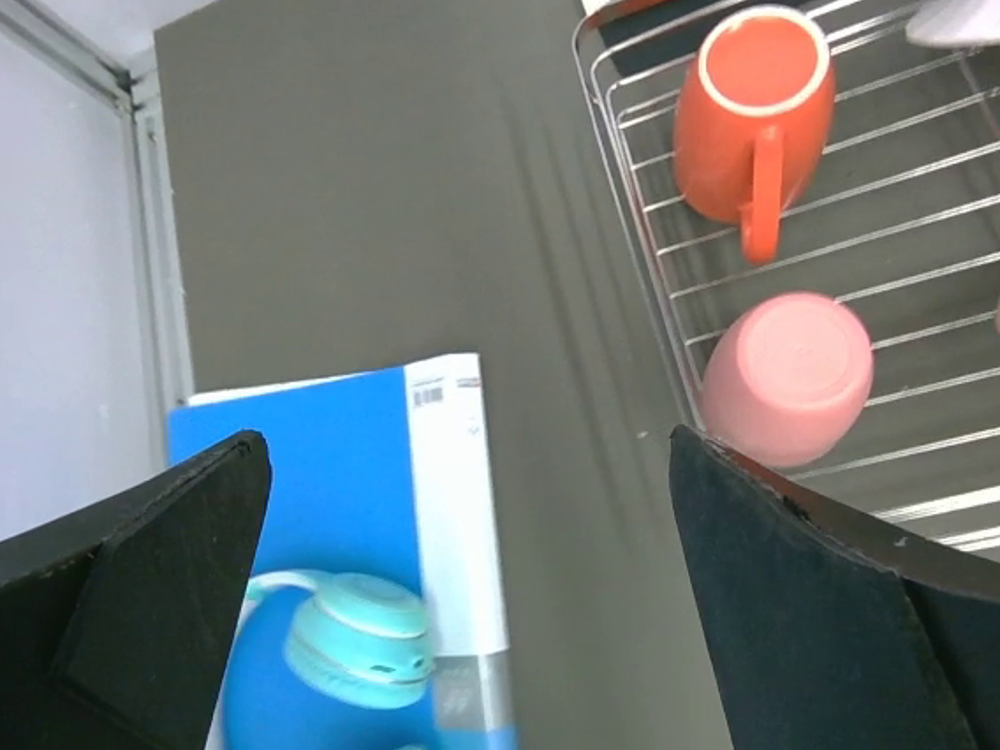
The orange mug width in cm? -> Approximately 7.8cm.
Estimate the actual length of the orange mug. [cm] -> Approximately 11.8cm.
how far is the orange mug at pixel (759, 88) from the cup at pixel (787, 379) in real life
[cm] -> Approximately 13.9cm.
